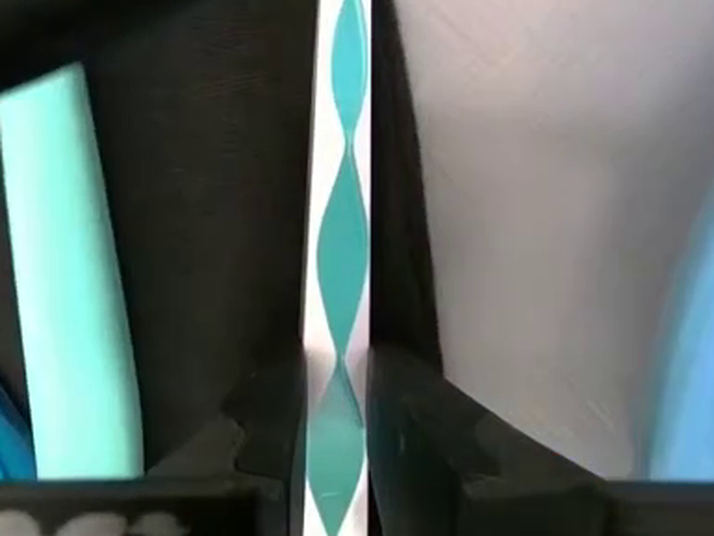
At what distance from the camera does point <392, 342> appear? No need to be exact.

110mm.

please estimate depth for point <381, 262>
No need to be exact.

107mm.

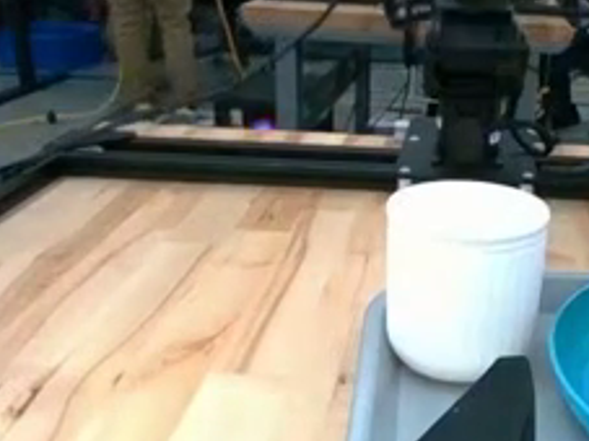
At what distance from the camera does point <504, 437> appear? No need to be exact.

76mm.

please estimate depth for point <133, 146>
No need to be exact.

870mm.

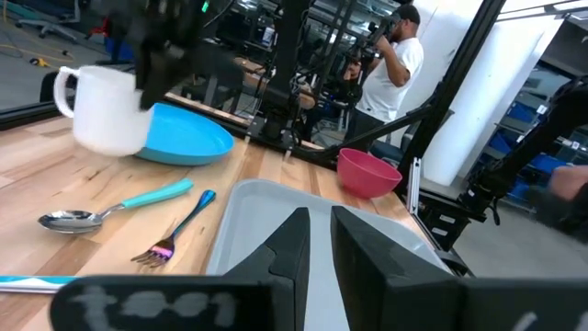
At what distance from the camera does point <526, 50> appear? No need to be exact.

3569mm.

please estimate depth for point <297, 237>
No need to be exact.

78mm.

